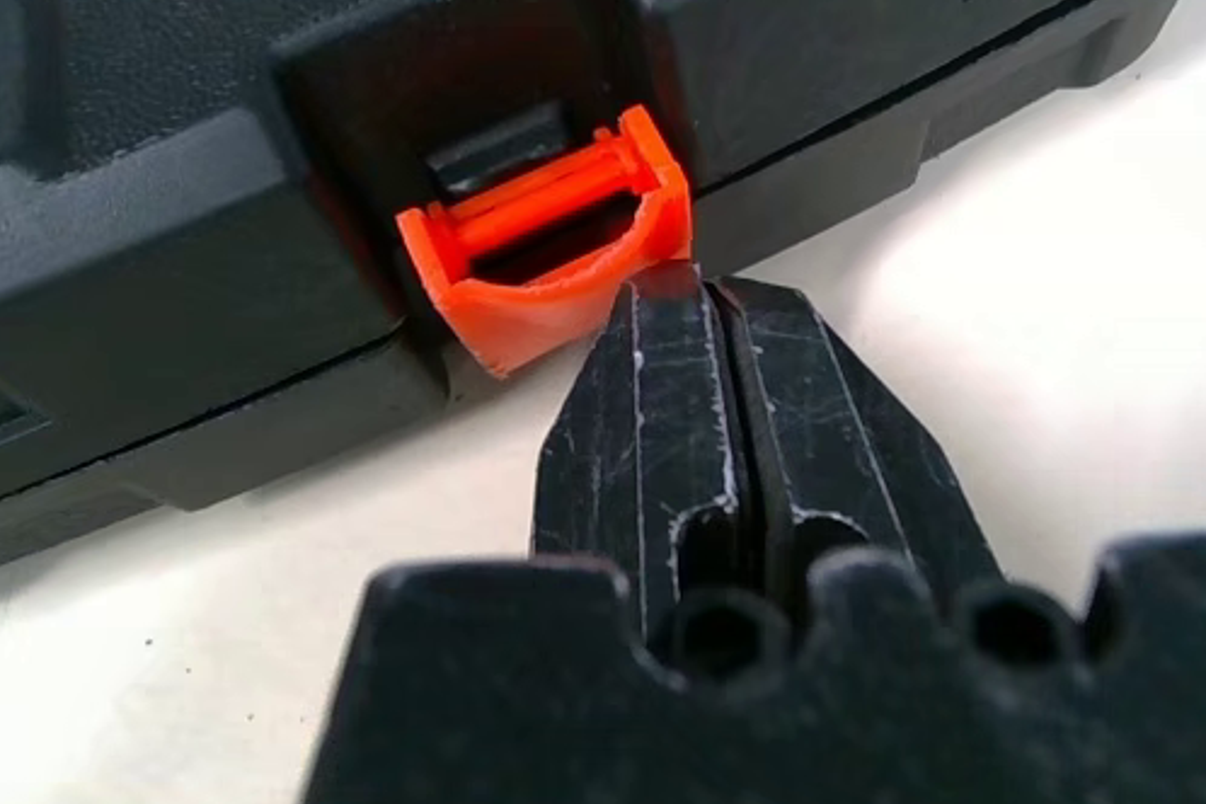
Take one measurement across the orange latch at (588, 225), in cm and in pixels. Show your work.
True size ≈ 2.8 cm
Edge pixels: (433, 303), (684, 178)
Size in pixels = √((684 − 433)² + (303 − 178)²) = 280 px
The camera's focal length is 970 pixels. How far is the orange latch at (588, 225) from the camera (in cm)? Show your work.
Distance from the camera = focal length × true size ÷ size in pixels = 970 × 2.8 ÷ 280 = 9.7 cm
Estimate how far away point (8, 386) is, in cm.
8.7
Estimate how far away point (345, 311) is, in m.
0.094
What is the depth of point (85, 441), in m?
0.098
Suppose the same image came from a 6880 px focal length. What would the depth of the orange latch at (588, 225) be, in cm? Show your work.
Distance from the camera = focal length × true size ÷ size in pixels = 6880 × 2.8 ÷ 280 = 68.8 cm
